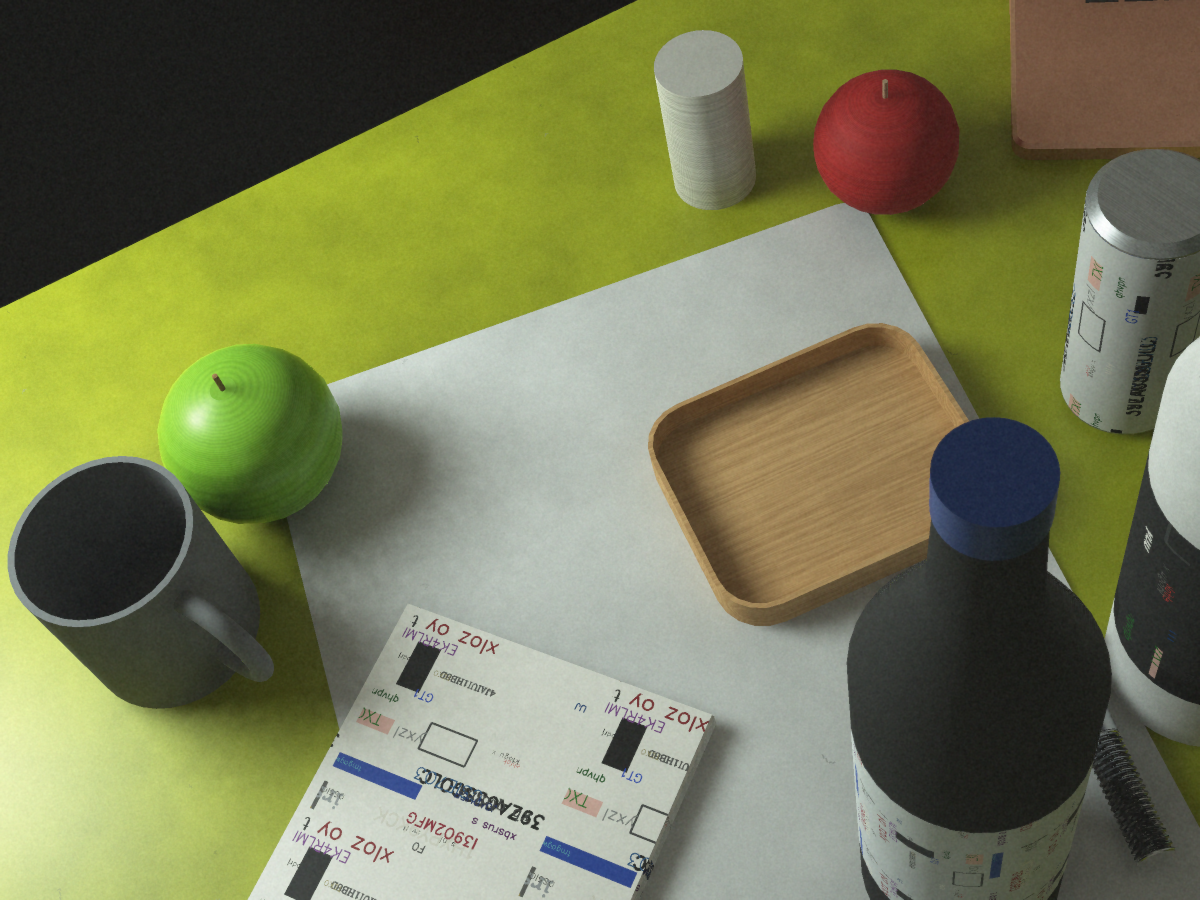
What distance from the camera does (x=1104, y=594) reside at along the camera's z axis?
70.2 cm

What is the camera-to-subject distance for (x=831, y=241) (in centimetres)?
81.6

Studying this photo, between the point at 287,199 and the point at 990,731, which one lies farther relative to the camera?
the point at 287,199

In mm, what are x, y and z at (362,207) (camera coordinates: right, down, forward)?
(-123, -125, 875)

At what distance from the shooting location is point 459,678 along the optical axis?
71.6cm

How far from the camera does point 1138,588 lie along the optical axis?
60.3 cm

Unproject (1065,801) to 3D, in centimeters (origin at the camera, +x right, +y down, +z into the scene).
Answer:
(14.0, 10.6, 50.8)

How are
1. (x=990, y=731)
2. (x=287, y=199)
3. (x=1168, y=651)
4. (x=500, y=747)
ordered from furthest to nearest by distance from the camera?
(x=287, y=199)
(x=500, y=747)
(x=1168, y=651)
(x=990, y=731)

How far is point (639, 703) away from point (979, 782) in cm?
24.1

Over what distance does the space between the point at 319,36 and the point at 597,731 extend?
1.794 meters

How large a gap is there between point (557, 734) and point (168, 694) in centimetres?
17.3

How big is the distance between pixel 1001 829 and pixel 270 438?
0.363 metres

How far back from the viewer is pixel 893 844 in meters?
0.552

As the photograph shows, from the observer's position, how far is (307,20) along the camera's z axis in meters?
2.330

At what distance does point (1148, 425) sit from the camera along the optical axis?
0.729 metres

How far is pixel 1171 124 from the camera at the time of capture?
0.807 m

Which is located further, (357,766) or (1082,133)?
(1082,133)
